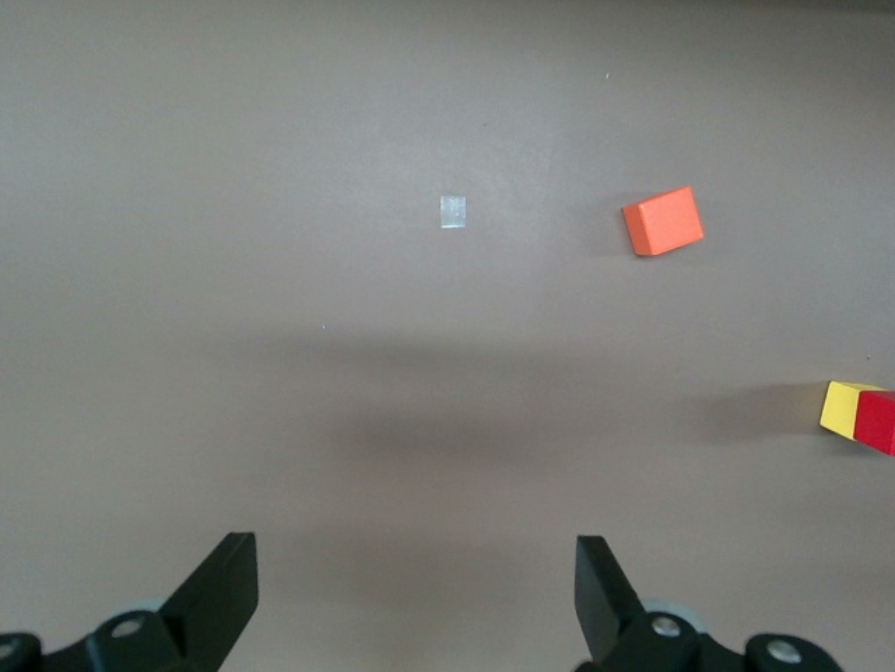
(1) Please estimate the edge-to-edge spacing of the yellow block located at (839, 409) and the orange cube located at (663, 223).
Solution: ~0.221m
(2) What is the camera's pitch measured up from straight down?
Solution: ~9°
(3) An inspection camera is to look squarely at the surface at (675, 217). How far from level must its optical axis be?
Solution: ~89°
